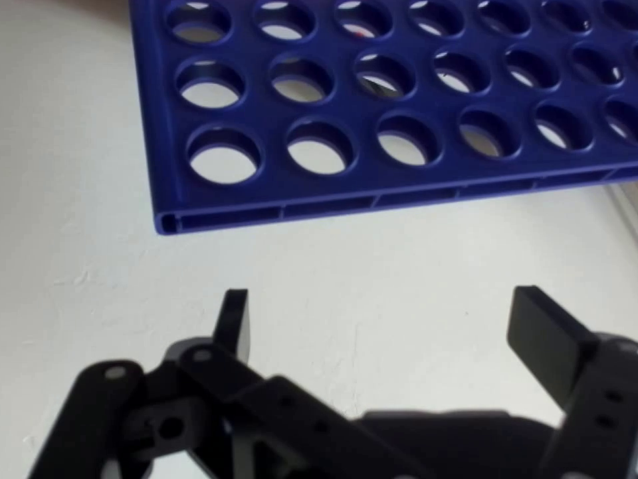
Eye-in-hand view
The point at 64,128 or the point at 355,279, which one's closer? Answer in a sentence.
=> It looks like the point at 64,128 is nearer.
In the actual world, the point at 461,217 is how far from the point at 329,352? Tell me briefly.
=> 31.5 centimeters
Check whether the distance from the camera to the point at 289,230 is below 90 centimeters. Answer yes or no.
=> yes
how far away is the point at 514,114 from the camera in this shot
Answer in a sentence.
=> The point at 514,114 sits about 19.3 centimeters away.
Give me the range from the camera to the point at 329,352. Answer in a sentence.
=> The depth is 40.5 centimeters.
